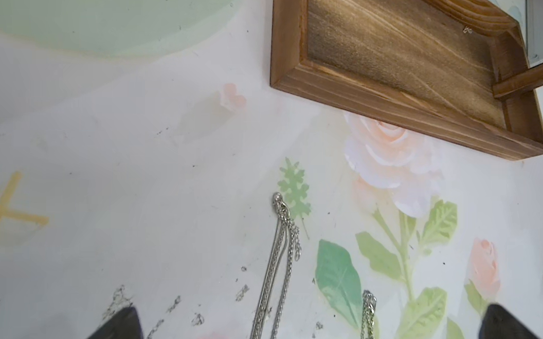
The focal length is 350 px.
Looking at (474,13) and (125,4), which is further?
(474,13)

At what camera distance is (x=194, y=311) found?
0.182m

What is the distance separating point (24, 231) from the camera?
16.0 cm

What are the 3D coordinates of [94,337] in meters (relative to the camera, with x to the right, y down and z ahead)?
(-0.039, 0.035, 0.089)

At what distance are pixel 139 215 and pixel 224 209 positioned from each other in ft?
0.138

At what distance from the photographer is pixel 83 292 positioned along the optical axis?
0.164m

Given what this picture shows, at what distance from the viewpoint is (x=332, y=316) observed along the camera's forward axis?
21.5cm

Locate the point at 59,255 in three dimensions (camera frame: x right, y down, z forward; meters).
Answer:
(-0.087, 0.033, 0.163)

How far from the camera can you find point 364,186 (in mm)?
247

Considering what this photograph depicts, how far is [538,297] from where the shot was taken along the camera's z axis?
0.320 metres

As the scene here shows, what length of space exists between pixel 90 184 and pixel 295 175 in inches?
4.33

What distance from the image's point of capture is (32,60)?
0.563ft

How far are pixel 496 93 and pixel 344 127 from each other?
23.0cm

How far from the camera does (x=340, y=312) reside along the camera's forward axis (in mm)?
218

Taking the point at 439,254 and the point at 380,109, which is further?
the point at 439,254

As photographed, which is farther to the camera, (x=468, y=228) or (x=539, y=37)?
(x=539, y=37)

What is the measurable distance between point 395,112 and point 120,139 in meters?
0.179

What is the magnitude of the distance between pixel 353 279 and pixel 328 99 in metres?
0.113

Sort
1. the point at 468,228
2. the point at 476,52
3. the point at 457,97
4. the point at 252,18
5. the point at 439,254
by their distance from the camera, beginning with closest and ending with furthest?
the point at 252,18
the point at 439,254
the point at 468,228
the point at 457,97
the point at 476,52

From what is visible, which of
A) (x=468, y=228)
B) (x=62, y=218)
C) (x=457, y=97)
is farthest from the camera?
(x=457, y=97)

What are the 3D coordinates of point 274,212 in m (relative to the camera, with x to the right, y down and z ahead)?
(0.003, 0.023, 0.212)

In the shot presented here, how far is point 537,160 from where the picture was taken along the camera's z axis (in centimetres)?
37.9

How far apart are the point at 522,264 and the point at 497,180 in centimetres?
7.9
